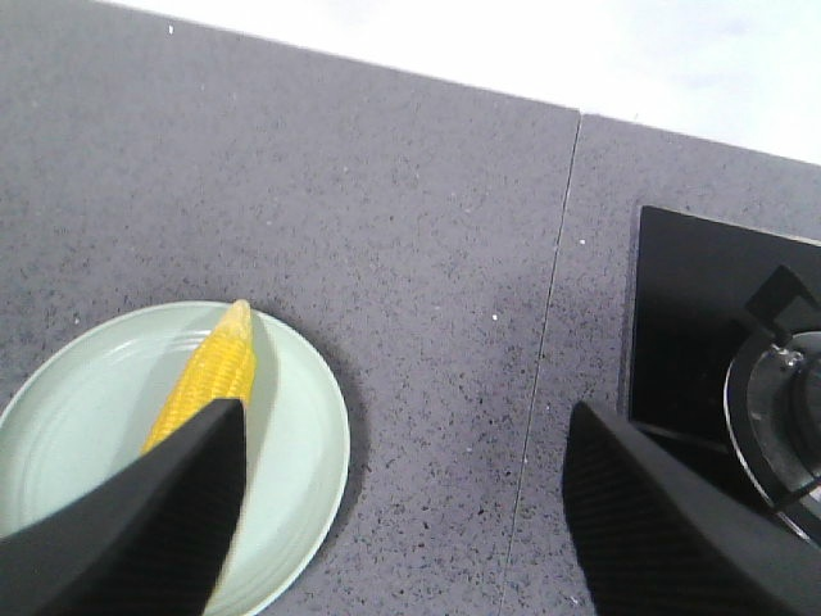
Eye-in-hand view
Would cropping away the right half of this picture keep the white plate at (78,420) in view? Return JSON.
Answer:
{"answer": "yes"}
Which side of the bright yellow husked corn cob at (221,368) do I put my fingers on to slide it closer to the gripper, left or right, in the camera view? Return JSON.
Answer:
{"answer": "left"}
